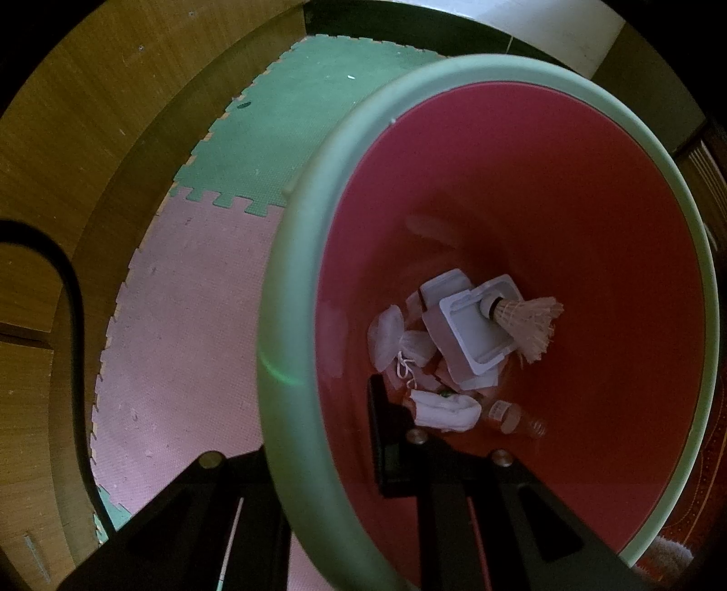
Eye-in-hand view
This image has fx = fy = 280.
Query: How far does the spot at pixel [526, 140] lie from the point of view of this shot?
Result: Its depth is about 10.9 cm.
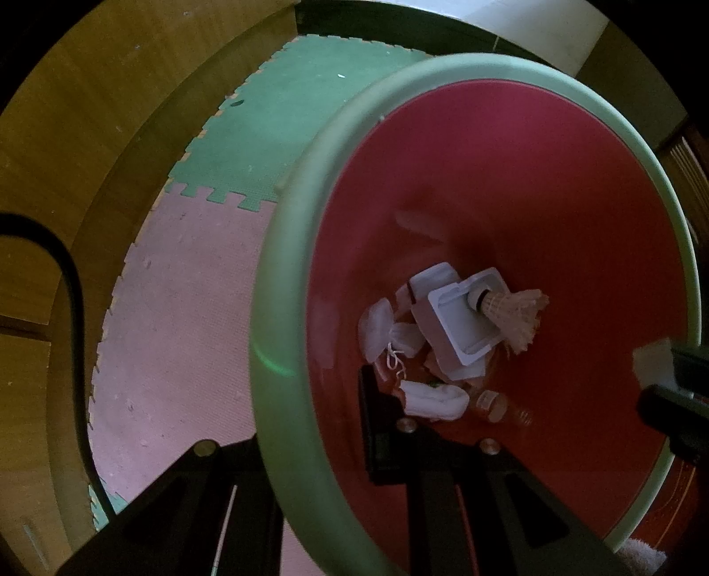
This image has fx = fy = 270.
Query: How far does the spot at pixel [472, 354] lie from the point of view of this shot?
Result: Its depth is about 17.3 cm.
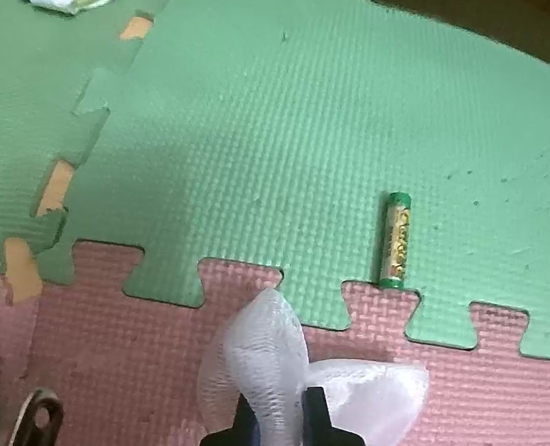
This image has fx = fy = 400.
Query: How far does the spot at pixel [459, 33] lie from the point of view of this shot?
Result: Its depth is about 22.6 cm.
